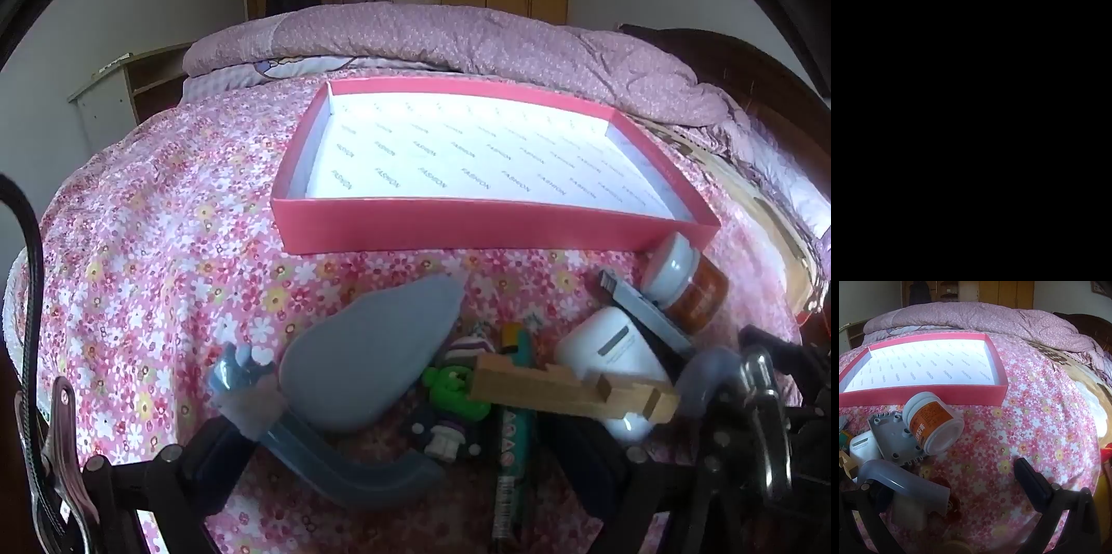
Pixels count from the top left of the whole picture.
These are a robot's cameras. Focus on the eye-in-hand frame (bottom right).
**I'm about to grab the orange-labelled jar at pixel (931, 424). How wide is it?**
3.6 centimeters

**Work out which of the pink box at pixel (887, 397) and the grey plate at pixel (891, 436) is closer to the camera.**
the grey plate

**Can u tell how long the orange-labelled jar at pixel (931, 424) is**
5.4 centimeters

